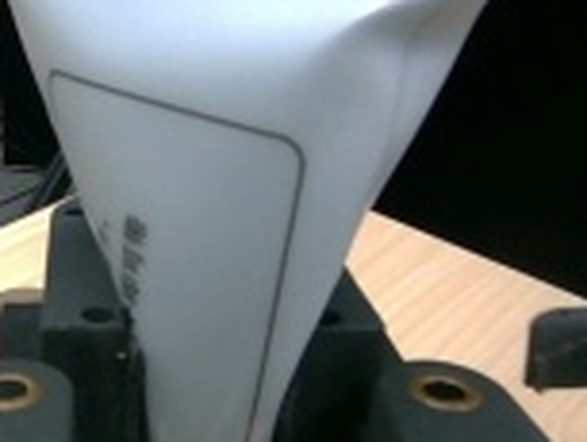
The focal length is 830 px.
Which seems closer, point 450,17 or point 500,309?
point 450,17

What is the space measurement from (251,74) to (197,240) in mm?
15

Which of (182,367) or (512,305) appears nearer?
(182,367)

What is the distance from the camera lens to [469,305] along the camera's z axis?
52.0cm

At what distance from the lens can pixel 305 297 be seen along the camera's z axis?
0.071m

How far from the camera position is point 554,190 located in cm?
115.8

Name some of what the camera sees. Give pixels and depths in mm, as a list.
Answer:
- toothpaste tube (235, 217): 69 mm

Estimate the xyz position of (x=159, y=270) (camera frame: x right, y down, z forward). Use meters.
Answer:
(-0.012, 0.004, 0.073)

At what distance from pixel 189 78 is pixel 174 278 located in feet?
0.059

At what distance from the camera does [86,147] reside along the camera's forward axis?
72mm

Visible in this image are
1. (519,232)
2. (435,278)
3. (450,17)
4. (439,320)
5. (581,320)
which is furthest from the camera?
(519,232)

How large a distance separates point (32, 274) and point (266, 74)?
46.7 cm

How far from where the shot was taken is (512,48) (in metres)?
1.120

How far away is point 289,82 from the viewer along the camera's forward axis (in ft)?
0.207

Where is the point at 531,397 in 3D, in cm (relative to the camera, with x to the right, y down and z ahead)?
(11.6, 8.9, 45.8)

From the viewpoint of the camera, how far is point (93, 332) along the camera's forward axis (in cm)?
7.5

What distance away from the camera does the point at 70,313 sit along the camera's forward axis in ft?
0.249
